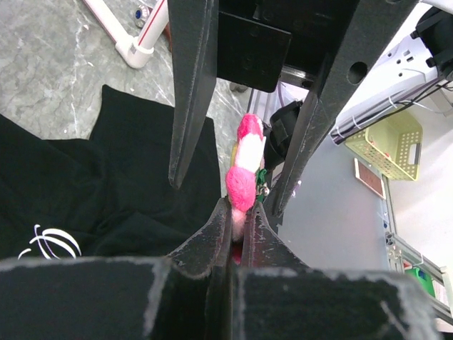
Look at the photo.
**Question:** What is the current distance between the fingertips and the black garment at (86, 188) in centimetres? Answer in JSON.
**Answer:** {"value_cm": 29.6}

